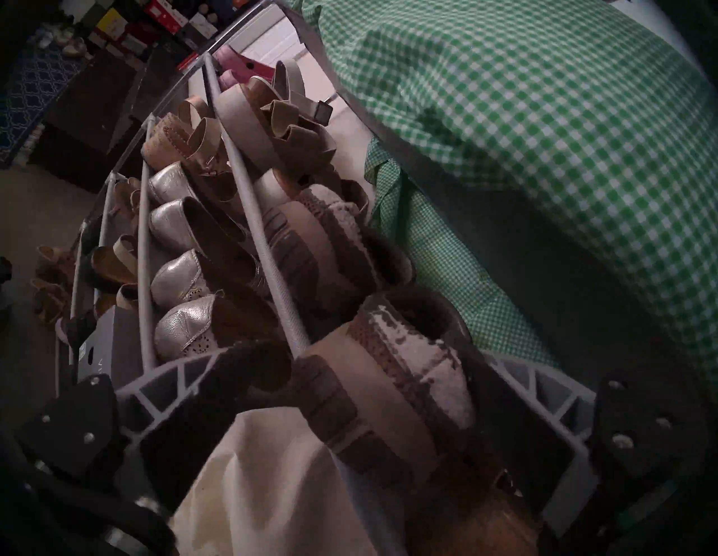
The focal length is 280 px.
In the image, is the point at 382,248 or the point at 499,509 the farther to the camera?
the point at 382,248

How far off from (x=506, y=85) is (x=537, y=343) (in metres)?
0.33

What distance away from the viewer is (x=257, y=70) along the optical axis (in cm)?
52.4

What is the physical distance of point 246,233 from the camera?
0.53 m

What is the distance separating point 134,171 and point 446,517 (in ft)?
2.67

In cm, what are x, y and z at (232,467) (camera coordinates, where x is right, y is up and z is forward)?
(-8.7, -13.8, 17.2)

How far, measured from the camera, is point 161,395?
7.0 cm

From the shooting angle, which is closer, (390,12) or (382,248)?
(390,12)

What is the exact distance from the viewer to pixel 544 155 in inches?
3.28

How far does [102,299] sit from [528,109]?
0.50m

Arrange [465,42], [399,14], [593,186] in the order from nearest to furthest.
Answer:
[593,186]
[465,42]
[399,14]

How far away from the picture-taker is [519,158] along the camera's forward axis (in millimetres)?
90

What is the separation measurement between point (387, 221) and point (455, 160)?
339 millimetres

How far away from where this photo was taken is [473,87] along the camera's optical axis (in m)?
0.10

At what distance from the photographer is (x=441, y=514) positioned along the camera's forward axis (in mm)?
132

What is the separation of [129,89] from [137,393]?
176.9 cm

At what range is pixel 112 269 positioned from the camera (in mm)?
375

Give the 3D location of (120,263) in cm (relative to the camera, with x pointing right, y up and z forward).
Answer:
(-37.0, 1.4, 38.2)

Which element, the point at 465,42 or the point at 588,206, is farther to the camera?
the point at 465,42

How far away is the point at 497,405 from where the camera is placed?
0.08m

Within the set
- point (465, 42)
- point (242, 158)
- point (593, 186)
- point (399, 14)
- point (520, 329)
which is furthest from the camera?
point (520, 329)

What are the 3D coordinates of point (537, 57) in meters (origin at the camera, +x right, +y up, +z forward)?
(0.071, 0.084, 0.087)

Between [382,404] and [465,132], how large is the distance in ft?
0.35
